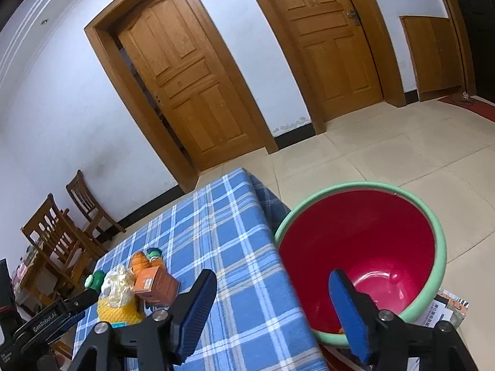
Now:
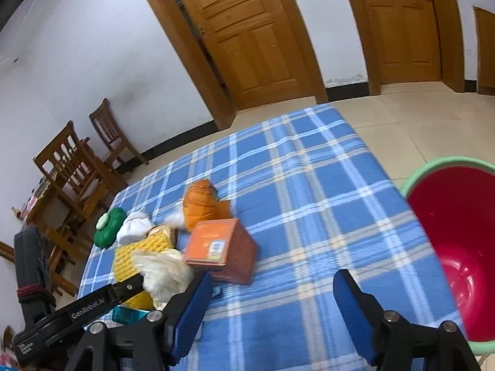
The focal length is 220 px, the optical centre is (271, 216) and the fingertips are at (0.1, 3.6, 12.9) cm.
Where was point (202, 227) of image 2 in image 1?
[142, 272]
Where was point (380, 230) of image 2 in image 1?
[246, 261]
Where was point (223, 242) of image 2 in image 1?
[151, 278]
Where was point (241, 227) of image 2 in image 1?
[164, 270]
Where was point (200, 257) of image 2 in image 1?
[140, 288]
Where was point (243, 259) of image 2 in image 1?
[166, 289]
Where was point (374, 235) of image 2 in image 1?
[242, 265]
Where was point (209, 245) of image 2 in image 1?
[145, 281]
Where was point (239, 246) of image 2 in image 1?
[161, 281]
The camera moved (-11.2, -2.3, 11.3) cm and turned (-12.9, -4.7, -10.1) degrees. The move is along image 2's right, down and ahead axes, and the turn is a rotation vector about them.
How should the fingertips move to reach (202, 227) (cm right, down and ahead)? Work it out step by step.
Same point in image 1: (142, 272)
Lens distortion: too large to triangulate
Estimated depth ≈ 19.0 cm
Right of the camera ≈ -6.3 cm
Down from the camera ≈ 0.9 cm
From the fingertips = (right, down, depth) − fingertips = (-6.3, 0.9, 19.0) − (0.1, 3.6, 12.9) = (-6.4, -2.7, 6.1) cm
Would the fingertips close on that exact spot? no
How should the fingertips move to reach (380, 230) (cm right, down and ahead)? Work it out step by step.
Same point in image 1: (246, 261)
Lens distortion: too large to triangulate
Estimated depth ≈ 18.1 cm
Right of the camera ≈ 9.8 cm
Down from the camera ≈ 1.3 cm
From the fingertips = (right, down, depth) − fingertips = (9.8, 1.3, 18.1) − (0.1, 3.6, 12.9) = (9.7, -2.3, 5.2) cm
Would the fingertips close on that exact spot? no
